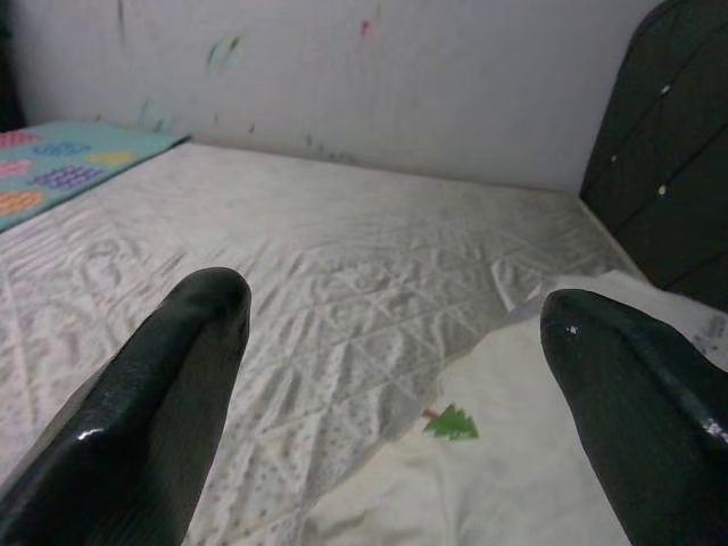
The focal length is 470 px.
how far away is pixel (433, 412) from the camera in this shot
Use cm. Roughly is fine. 39 cm.
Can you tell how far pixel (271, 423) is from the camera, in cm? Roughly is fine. 51 cm.
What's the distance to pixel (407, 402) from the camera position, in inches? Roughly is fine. 22 in.
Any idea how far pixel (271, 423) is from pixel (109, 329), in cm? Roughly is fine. 28 cm.
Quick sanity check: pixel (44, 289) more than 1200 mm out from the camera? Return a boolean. False
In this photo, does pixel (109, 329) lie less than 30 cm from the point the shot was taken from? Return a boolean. False
